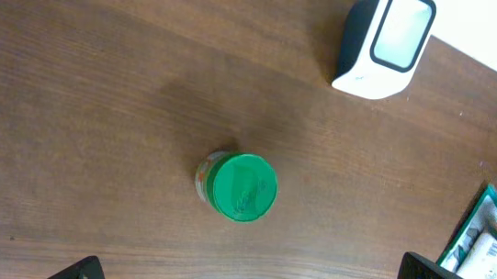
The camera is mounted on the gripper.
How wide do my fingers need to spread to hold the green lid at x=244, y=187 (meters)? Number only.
0.068
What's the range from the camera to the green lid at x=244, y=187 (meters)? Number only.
0.281
